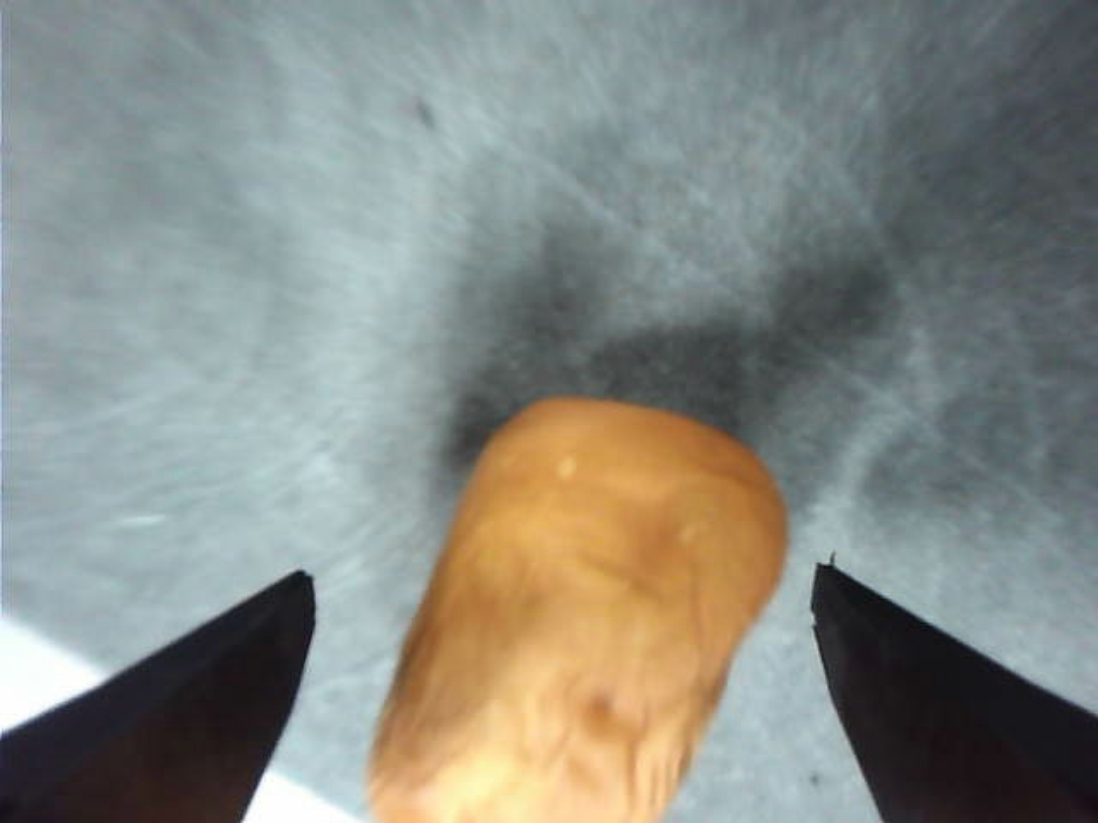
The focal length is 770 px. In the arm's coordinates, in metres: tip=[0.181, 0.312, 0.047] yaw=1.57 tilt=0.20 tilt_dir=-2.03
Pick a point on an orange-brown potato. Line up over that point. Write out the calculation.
Orange-brown potato: pixel (608, 566)
Spot straight below the gripper: (568, 595)
Error right in the picture ≈ 0.009 m
Error up in the picture ≈ 0.018 m
Picture right, in the arm's axes = (cos(yaw), sin(yaw)) = (cos(1.57), sin(1.57)) = (0.001, 1.000)
Picture up, in the arm's axes = (-sin(yaw), cos(yaw)) = (-1.000, 0.001)
Move = error right · picture right + error up · picture up = 0.009 · (0.001, 1.000) + 0.018 · (-1.000, 0.001) = (-0.018, 0.009) m
Target = tip + move = (0.181, 0.312) + (-0.018, 0.009) = (0.163, 0.321) m
Length of the move = √((-0.018)² + 0.009²) = 0.02012 m
Lined up before moving (within 0.02 m)? 0.02012 ≥ 0.02, so no
